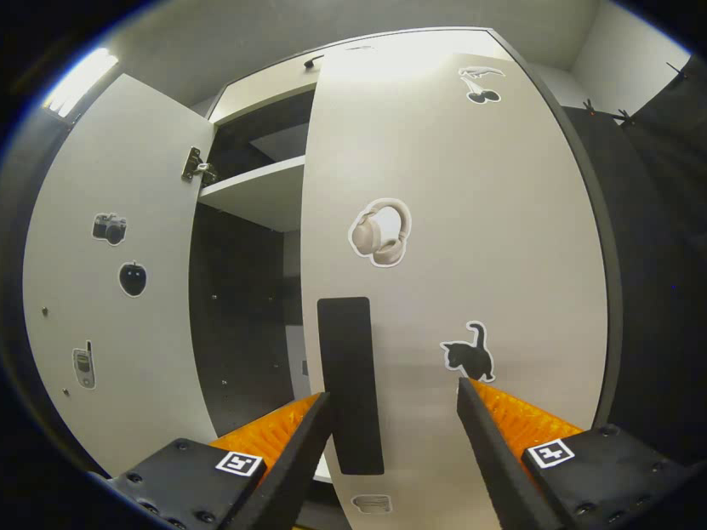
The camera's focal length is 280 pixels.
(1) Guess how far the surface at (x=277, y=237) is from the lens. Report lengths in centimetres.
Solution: approximately 62.0 cm
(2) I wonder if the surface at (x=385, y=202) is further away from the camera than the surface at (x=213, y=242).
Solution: no
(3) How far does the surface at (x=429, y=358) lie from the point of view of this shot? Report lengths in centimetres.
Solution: approximately 19.1 cm
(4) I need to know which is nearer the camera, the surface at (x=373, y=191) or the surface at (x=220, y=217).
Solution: the surface at (x=373, y=191)
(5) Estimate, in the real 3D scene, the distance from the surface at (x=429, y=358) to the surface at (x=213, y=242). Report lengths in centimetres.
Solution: approximately 39.6 cm
